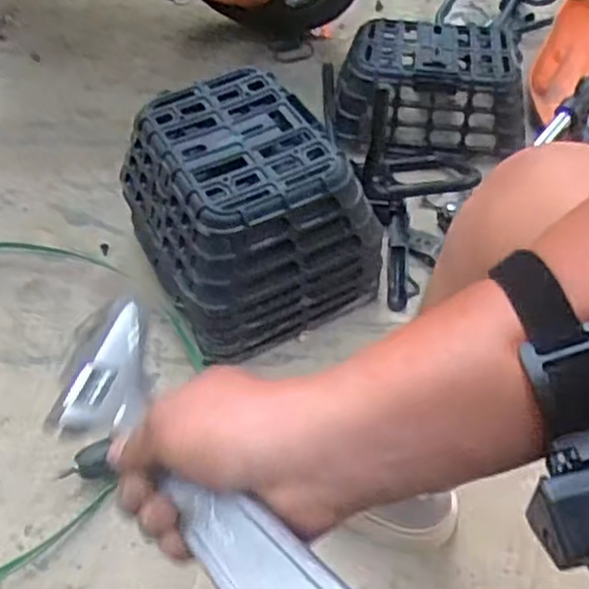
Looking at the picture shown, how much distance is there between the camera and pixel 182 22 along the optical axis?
1.435 metres

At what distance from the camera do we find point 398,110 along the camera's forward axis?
1.160 meters

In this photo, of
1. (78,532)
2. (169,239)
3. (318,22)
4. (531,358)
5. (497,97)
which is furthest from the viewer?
(318,22)

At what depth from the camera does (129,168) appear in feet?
3.208

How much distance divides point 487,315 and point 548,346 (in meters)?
0.027

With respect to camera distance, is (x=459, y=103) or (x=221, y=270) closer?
(x=221, y=270)

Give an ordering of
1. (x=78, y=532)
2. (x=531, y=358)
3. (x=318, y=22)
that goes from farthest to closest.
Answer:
(x=318, y=22)
(x=78, y=532)
(x=531, y=358)

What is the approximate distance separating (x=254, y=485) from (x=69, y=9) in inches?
56.68

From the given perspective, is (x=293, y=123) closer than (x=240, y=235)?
No

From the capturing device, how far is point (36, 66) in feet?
4.612

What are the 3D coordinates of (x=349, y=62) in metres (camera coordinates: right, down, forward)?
(0.089, -0.374, 1.205)

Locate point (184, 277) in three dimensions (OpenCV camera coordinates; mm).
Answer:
(-130, -20, 878)

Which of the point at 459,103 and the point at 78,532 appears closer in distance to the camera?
the point at 78,532

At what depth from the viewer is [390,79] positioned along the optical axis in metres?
1.148

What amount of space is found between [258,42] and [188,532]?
49.24 inches

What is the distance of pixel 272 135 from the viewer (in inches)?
35.79

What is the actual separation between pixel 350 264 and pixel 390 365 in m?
0.625

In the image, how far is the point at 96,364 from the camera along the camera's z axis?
0.470 m

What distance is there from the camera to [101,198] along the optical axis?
114.8 centimetres

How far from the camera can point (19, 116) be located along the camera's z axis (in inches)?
51.63

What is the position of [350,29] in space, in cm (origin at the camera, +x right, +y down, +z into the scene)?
(11.1, -52.0, 146.8)

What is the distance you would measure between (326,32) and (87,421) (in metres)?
1.170

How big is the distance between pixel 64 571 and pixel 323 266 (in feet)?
1.479
